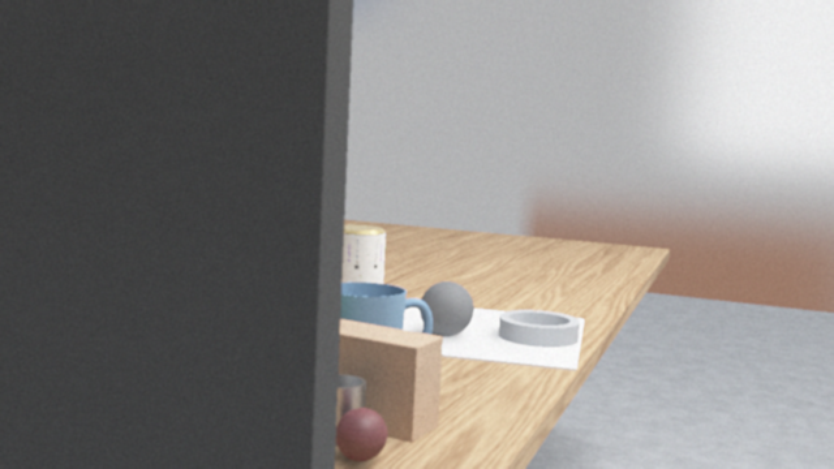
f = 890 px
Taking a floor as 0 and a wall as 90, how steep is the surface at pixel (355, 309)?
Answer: 89 deg.
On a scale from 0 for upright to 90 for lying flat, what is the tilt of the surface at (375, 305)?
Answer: 1 deg.
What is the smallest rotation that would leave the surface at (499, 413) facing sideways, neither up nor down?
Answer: 90 deg.
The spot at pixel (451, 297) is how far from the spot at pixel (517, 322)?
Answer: 0.088 meters.
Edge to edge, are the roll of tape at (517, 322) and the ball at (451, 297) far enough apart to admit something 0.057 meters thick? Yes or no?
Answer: No.
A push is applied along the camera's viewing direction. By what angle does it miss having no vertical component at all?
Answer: 7 deg.
